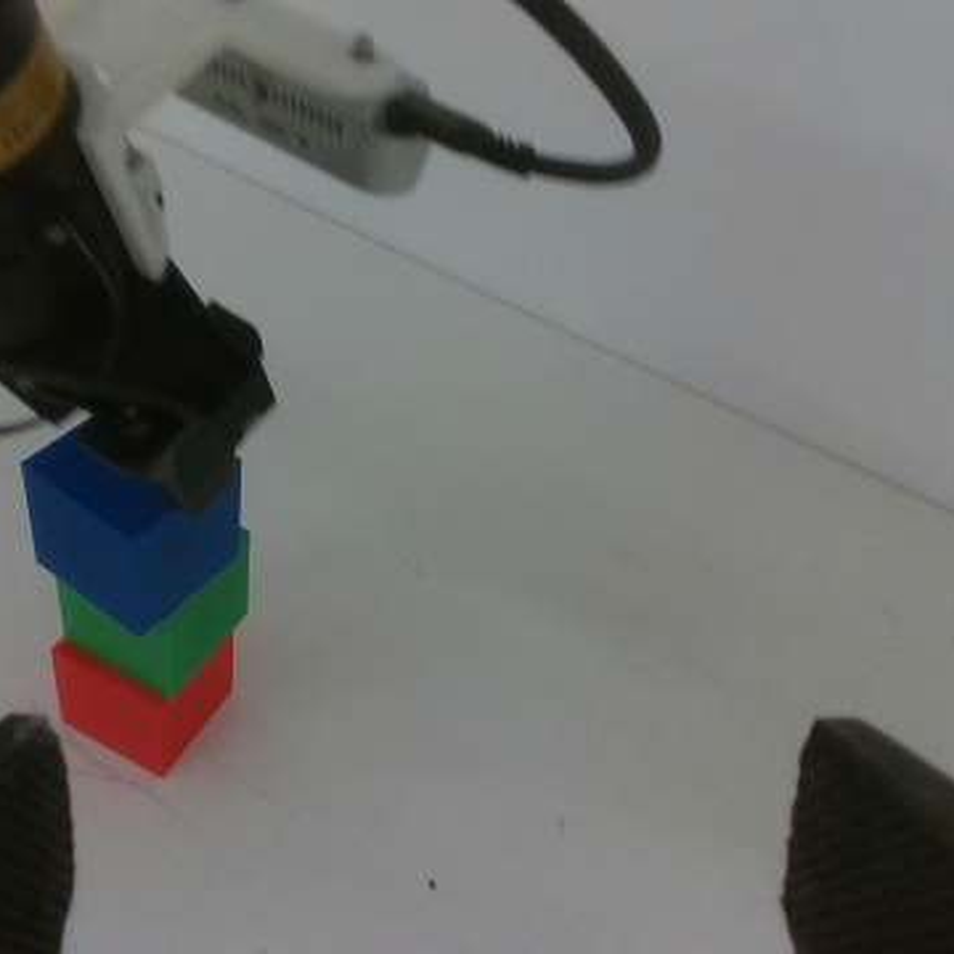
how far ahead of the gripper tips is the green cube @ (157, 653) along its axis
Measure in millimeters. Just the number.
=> 287
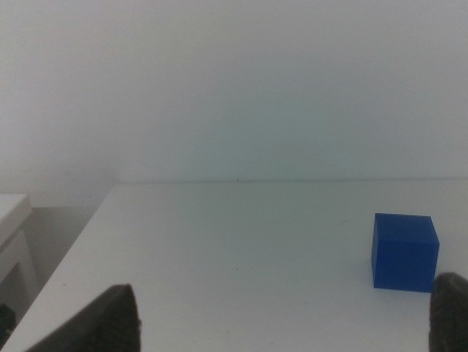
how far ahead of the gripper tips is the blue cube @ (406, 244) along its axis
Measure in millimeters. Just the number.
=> 263
